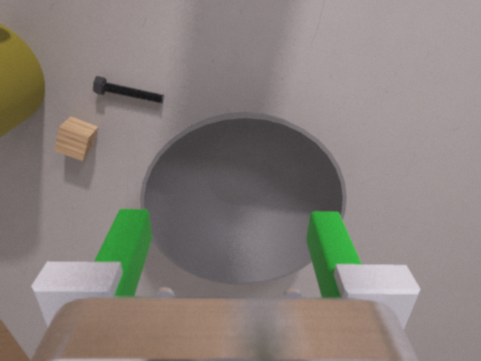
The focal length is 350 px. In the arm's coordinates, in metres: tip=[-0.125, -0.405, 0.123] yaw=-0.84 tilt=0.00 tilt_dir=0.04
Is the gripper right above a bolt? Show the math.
Bolt: pixel (125, 91)
Where the gripper would land: (231, 117)
Error right in the picture ≈ -0.083 m
Error up in the picture ≈ 0.010 m
Picture right, in the arm's axes = (cos(yaw), sin(yaw)) = (cos(-0.84), sin(-0.84)) = (0.667, -0.745)
Picture up, in the arm's axes = (-sin(yaw), cos(yaw)) = (0.745, 0.667)
Move = error right * picture right + error up * picture up = -0.083 * (0.667, -0.745) + 0.010 * (0.745, 0.667) = (-0.048, 0.069) m
Target = tip + move = (-0.125, -0.405) + (-0.048, 0.069) = (-0.173, -0.336) m
Distance to move = sqrt((-0.048)^2 + 0.069^2) = 0.084 m
Lined up (within 0.02 m)? 0.084 >= 0.02, so no
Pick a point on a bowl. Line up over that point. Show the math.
Bowl: pixel (240, 197)
Where the gripper would land: (231, 117)
Error right in the picture ≈ 0.010 m
Error up in the picture ≈ -0.091 m
Picture right, in the arm's axes = (cos(yaw), sin(yaw)) = (cos(-0.84), sin(-0.84)) = (0.667, -0.745)
Picture up, in the arm's axes = (-sin(yaw), cos(yaw)) = (0.745, 0.667)
Move = error right * picture right + error up * picture up = 0.010 * (0.667, -0.745) + (-0.091) * (0.745, 0.667) = (-0.061, -0.068) m
Target = tip + move = (-0.125, -0.405) + (-0.061, -0.068) = (-0.186, -0.473) m
Distance to move = sqrt((-0.061)^2 + (-0.068)^2) = 0.091 m
Already lined up (within 0.02 m)? 0.091 >= 0.02, so no
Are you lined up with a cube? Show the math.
Cube: pixel (75, 138)
Where the gripper would land: (231, 117)
Error right in the picture ≈ -0.123 m
Error up in the picture ≈ -0.026 m
Picture right, in the arm's axes = (cos(yaw), sin(yaw)) = (cos(-0.84), sin(-0.84)) = (0.667, -0.745)
Picture up, in the arm's axes = (-sin(yaw), cos(yaw)) = (0.745, 0.667)
Move = error right * picture right + error up * picture up = -0.123 * (0.667, -0.745) + (-0.026) * (0.745, 0.667) = (-0.101, 0.074) m
Target = tip + move = (-0.125, -0.405) + (-0.101, 0.074) = (-0.226, -0.331) m
Distance to move = sqrt((-0.101)^2 + 0.074^2) = 0.125 m
Lined up (within 0.02 m)? 0.125 >= 0.02, so no
